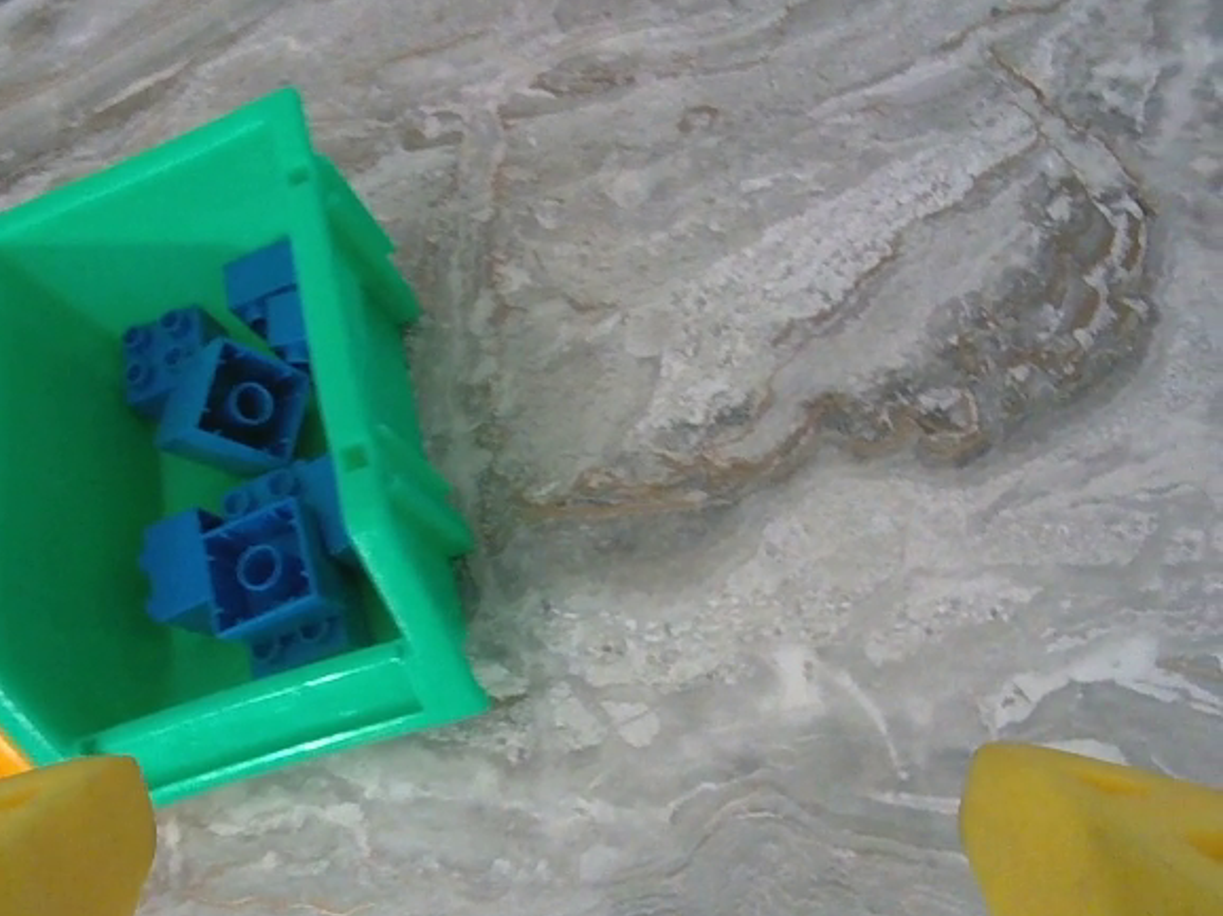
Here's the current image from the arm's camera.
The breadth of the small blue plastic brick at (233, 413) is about 41 mm.
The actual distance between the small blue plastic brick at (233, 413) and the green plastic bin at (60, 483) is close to 59 mm.
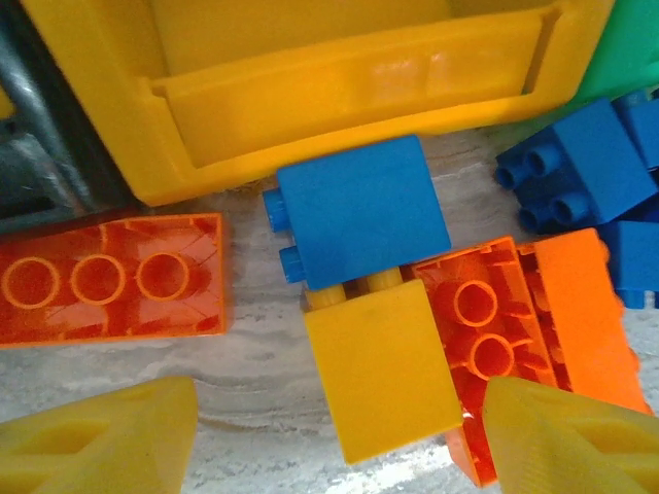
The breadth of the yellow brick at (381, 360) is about 31 mm.
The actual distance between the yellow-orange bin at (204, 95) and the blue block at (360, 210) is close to 44 mm.
